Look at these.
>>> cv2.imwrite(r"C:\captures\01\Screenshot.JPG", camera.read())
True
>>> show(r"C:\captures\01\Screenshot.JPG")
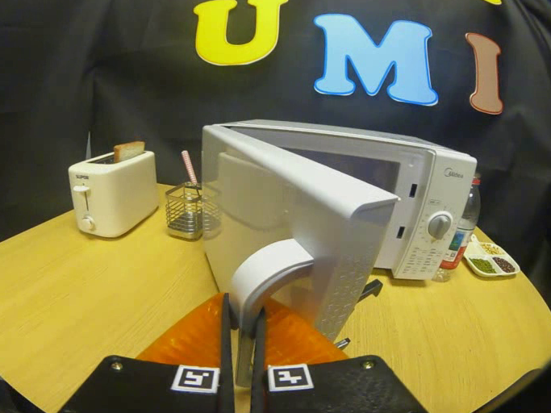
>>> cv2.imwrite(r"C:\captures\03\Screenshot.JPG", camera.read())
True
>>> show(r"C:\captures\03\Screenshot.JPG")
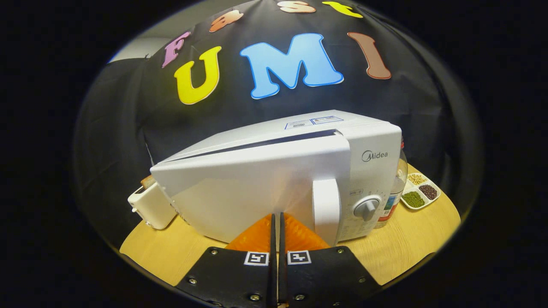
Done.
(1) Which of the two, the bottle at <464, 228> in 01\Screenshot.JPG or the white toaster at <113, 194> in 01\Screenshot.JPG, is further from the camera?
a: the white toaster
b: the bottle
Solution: a
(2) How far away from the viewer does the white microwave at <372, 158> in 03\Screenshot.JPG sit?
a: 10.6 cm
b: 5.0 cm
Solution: a
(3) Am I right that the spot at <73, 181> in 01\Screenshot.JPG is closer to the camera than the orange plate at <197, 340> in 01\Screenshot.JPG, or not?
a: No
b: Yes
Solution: a
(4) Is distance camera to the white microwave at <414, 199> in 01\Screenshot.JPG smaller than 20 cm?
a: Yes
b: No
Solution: b
